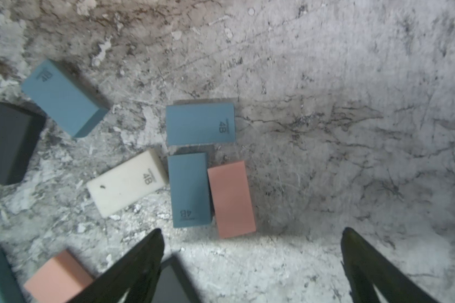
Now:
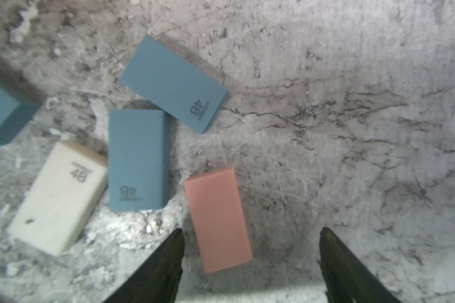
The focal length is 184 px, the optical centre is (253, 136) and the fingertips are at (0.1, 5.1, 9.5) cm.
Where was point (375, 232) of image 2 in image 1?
[355, 219]
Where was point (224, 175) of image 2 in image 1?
[236, 167]
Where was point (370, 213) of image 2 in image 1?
[351, 203]
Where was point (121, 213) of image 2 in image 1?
[160, 192]
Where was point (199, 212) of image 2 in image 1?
[218, 192]
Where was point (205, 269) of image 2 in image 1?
[220, 236]
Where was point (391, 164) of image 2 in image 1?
[369, 164]
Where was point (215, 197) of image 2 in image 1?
[230, 181]
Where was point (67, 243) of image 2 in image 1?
[120, 211]
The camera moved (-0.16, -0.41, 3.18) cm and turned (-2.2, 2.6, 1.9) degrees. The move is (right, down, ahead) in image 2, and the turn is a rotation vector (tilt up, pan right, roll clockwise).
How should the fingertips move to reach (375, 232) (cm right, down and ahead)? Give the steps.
Same point in image 1: (355, 219)
Lens distortion: small
Corrected for the turn = (355, 219) rotated by (2.2, -2.6, -1.9) degrees = (345, 206)
Parallax in x = 345 - 375 = -30 px
Pixels from centre = 345 - 253 = 92 px
Depth = (focal length * move right - pixels from centre * move ahead) / parallax = (184 * (-0.16) - 92 * 3.18) / (-30) = (-29.44 - 292.56) / (-30) = -322 / (-30) = 10.7 cm
Right of the camera ≈ 7.1 cm
Down from the camera ≈ 5.2 cm
Offset = (right, down, depth) - fingertips = (7.1, 5.2, 10.7) - (0.1, 5.1, 9.5) = (7.0, 0.1, 1.2) cm
Is that point where the fingertips would close? no
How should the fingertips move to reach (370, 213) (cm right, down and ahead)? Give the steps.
Same point in image 1: (351, 203)
Lens distortion: small
Corrected for the turn = (351, 203) rotated by (2.2, -2.6, -1.9) degrees = (341, 191)
Parallax in x = 341 - 370 = -29 px
Pixels from centre = 341 - 253 = 88 px
Depth = (focal length * move right - pixels from centre * move ahead) / parallax = (184 * (-0.16) - 88 * 3.18) / (-29) = (-29.44 - 279.84) / (-29) = -309.28 / (-29) = 10.7 cm
Right of the camera ≈ 6.8 cm
Down from the camera ≈ 4.2 cm
Offset = (right, down, depth) - fingertips = (6.8, 4.2, 10.7) - (0.1, 5.1, 9.5) = (6.7, -0.9, 1.2) cm
Is that point where the fingertips would close? no
